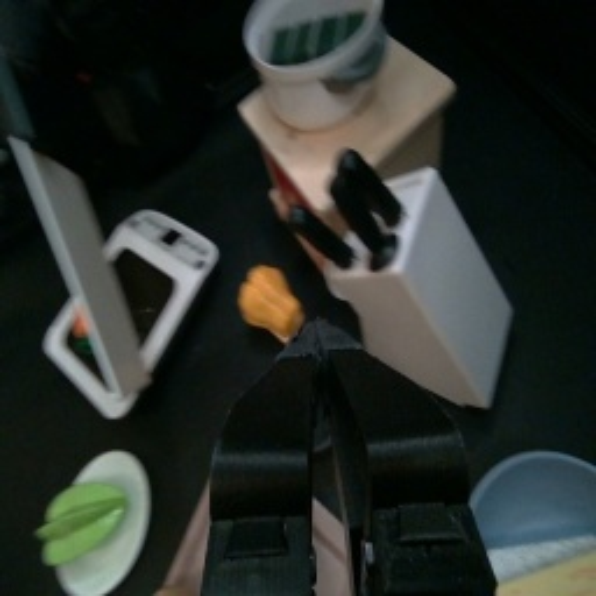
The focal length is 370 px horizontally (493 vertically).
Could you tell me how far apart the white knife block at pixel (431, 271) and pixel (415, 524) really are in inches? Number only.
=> 7.4
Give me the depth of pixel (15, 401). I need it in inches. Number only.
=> 16.3
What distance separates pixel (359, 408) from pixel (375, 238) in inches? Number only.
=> 6.3
